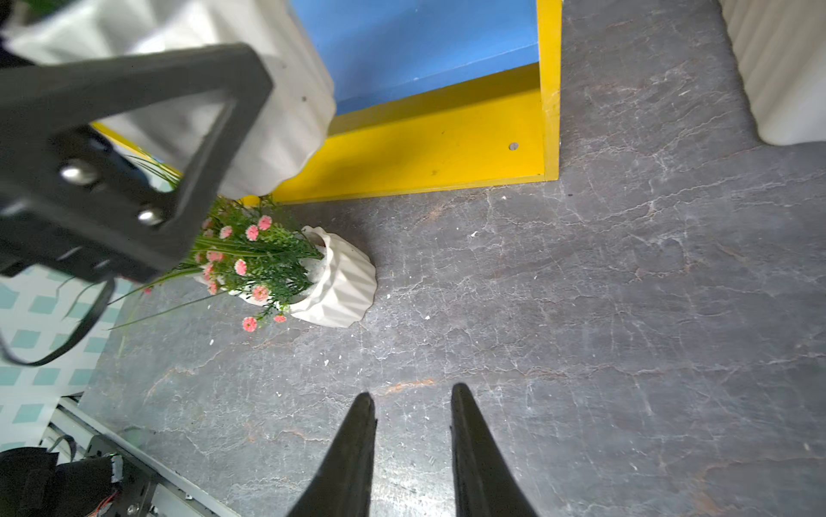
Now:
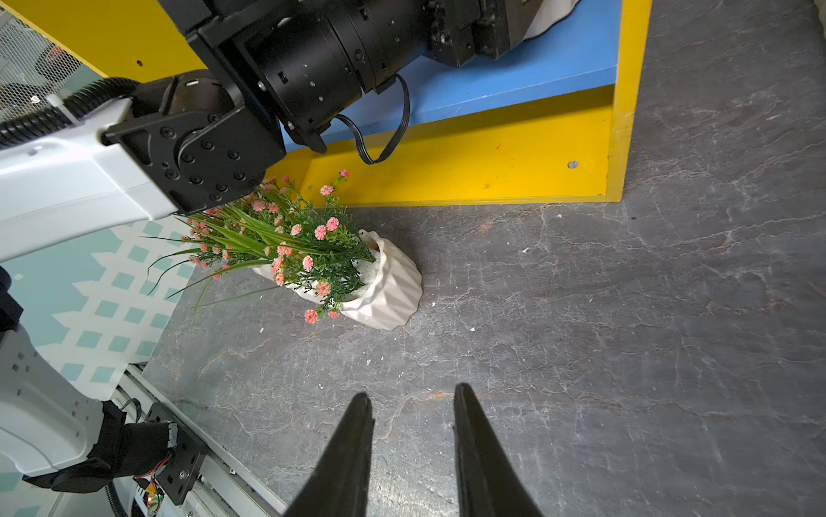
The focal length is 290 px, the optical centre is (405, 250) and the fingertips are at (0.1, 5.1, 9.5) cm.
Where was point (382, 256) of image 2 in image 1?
[329, 253]
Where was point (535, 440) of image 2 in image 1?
[490, 418]
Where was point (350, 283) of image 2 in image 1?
[298, 284]
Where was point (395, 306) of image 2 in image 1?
[348, 303]
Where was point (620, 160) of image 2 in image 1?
[553, 138]
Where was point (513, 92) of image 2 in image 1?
[443, 74]
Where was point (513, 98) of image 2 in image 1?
[444, 80]
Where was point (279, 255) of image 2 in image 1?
[209, 261]
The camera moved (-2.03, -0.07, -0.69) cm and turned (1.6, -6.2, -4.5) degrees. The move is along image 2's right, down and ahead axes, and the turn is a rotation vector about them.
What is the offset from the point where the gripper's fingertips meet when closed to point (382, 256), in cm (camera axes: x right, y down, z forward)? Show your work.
In image 1: (329, 253)
Lens distortion: small
With the camera's turn undone = (329, 253) rotated by (-1.6, 6.2, 4.5) degrees = (361, 256)
Disparity in x = 361 - 382 = -21 px
Pixels from centre = 361 - 405 = -44 px
Depth = (focal length · move right - pixels from centre · move ahead) / disparity = (290 · (-2.03) - (-44) · (-0.69)) / (-21) = (-588.7 - 30.36) / (-21) = -619.06 / (-21) = 29.5 cm
Right of the camera = (x - centre x) · depth / focal length = (382 - 405) · 29.5 / 290 = -2.3 cm
Down from the camera = (y - centre y) · depth / focal length = (256 - 250) · 29.5 / 290 = 0.6 cm
From the fingertips = (right, down, depth) - fingertips = (-2.3, 0.6, 29.5) - (0.1, 5.1, 9.5) = (-2.4, -4.5, 20.0) cm
Between the fingers? no
